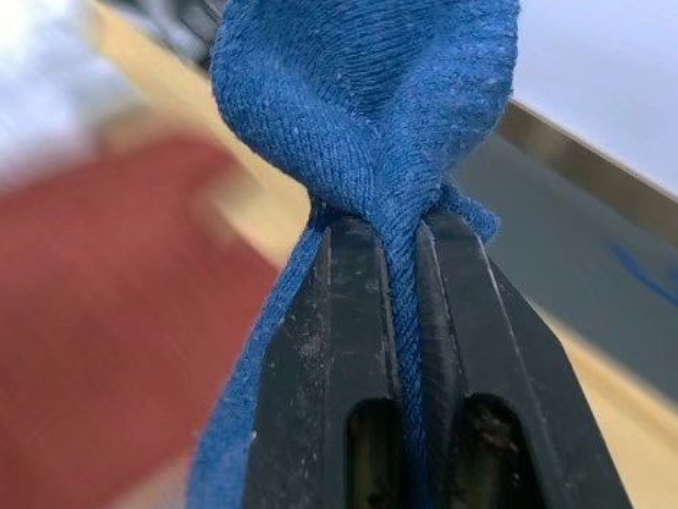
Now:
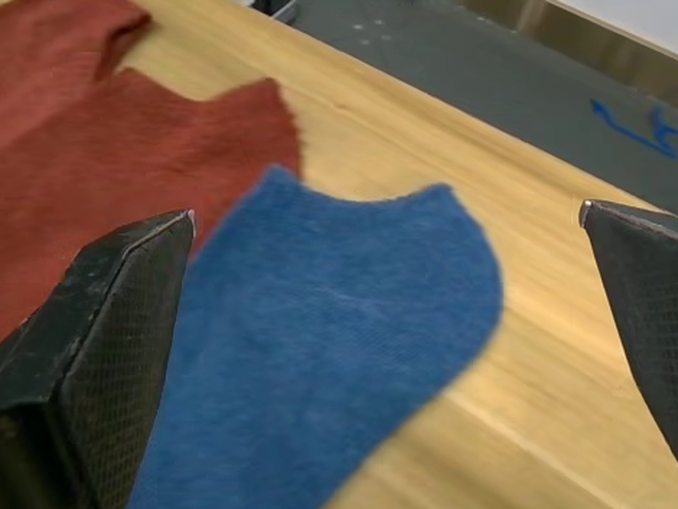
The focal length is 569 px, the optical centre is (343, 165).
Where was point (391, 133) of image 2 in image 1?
hidden
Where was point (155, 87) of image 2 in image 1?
[235, 239]
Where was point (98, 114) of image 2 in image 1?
[179, 259]
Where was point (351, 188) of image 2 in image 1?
hidden
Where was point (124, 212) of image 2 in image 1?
[195, 367]
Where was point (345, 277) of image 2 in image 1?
hidden
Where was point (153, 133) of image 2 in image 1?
[229, 286]
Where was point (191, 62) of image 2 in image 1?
[268, 214]
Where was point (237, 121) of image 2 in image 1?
hidden
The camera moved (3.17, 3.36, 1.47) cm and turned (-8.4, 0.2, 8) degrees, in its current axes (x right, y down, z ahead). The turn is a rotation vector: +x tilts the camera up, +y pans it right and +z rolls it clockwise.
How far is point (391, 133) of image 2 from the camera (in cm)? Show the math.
Same point in image 1: hidden, so can't triangulate
Depth by eye ~ 22.4 cm
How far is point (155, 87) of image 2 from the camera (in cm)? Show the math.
Same point in image 1: (235, 239)
Lens distortion: small
With the camera's turn undone = (235, 239) rotated by (8.4, -0.2, -8) degrees = (240, 170)
Shift in x = 240 - 155 = 85 px
Pixels from centre = 240 - 343 = -103 px
Depth = (focal length * move right - pixels from centre * move ahead) / shift = (569 * 3.17 - (-103) * 1.47) / 85 = (1803.73 - (-151.41)) / 85 = 1955.14 / 85 = 23.0 cm
